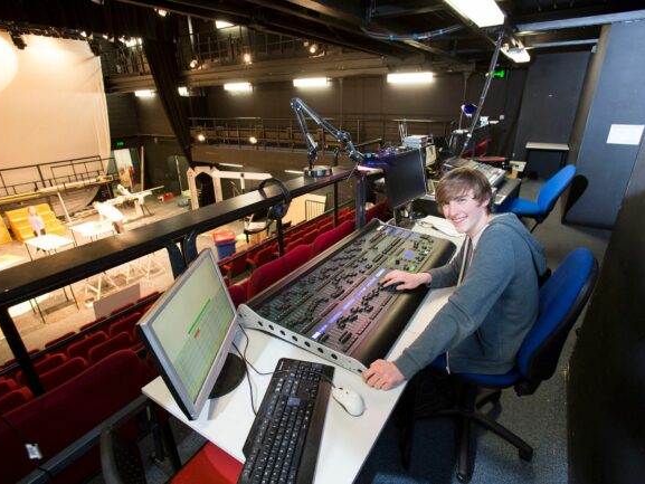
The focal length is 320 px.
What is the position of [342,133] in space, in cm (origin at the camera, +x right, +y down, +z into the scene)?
(13, -70, 204)

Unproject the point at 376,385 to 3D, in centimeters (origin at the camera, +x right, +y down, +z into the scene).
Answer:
(17, 46, 100)

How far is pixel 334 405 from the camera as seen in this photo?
97 centimetres

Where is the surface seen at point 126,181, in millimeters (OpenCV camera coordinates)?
(-8329, -2575, 13713)

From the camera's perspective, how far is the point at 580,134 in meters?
4.40

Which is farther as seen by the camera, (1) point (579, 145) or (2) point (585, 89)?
(2) point (585, 89)

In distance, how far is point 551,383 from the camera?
1978 millimetres

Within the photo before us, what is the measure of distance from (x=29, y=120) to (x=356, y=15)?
1104cm

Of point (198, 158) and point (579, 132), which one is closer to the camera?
point (579, 132)

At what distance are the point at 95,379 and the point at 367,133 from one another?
9.08 m

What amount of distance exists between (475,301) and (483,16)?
214 centimetres

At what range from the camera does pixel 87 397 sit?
122 centimetres

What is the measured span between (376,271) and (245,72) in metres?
9.48

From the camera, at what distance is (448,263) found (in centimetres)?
163

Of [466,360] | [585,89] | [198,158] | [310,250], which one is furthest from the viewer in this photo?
[198,158]

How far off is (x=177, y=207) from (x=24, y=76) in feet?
18.8

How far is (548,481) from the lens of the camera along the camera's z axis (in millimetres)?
1453

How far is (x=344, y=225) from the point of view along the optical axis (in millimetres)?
2270

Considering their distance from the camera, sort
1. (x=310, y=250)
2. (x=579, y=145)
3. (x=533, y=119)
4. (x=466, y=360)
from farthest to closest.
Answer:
(x=533, y=119) > (x=579, y=145) > (x=310, y=250) > (x=466, y=360)

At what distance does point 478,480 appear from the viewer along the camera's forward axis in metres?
1.47

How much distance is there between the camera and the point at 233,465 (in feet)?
3.39

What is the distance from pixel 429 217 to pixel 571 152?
4.64 m

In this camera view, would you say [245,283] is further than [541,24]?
No
